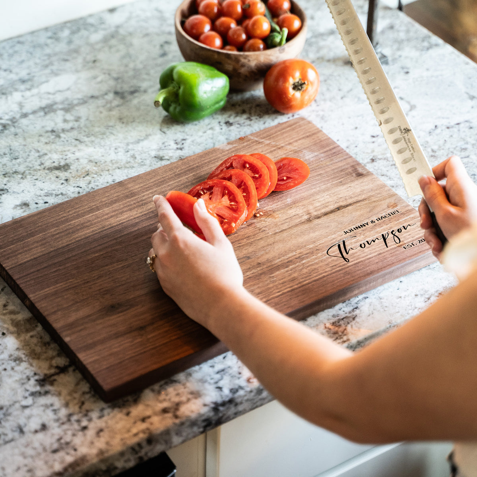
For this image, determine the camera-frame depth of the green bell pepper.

118.9 centimeters.

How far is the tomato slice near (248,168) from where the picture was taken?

105.3 centimeters.

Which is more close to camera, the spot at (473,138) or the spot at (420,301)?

The spot at (420,301).

